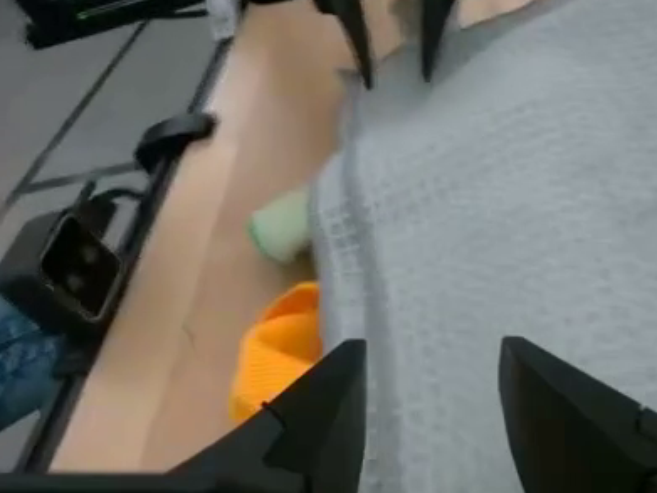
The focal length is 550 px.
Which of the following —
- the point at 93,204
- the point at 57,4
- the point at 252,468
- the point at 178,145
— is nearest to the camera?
the point at 252,468

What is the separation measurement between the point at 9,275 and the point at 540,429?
0.811ft

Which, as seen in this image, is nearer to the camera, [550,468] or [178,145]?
[550,468]

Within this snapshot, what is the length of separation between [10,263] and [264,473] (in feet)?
0.801

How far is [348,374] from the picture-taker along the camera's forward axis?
8.5 centimetres

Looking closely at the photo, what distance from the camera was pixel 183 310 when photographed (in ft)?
0.910

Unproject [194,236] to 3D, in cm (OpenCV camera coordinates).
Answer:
(-7.5, -0.5, 31.7)

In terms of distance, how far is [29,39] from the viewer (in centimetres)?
65.5

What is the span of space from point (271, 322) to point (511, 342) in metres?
0.132

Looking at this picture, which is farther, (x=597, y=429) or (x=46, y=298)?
(x=46, y=298)

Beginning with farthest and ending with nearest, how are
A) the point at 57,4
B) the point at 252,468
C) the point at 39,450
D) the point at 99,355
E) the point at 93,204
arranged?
the point at 57,4, the point at 93,204, the point at 99,355, the point at 39,450, the point at 252,468

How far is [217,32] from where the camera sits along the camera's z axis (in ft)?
1.691

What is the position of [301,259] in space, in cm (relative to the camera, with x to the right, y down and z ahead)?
(-1.3, 0.7, 27.5)

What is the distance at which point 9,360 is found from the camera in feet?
1.571

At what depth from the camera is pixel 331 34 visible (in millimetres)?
450

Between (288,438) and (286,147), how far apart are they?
0.300 metres

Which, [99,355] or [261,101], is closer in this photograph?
[99,355]

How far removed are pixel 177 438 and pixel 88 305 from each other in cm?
8.8

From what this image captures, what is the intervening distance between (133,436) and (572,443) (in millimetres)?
208

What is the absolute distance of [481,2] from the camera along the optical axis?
1.315ft

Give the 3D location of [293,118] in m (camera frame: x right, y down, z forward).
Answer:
(-0.023, -0.086, 0.375)

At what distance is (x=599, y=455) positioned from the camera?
62 mm

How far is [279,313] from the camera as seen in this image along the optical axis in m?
0.230
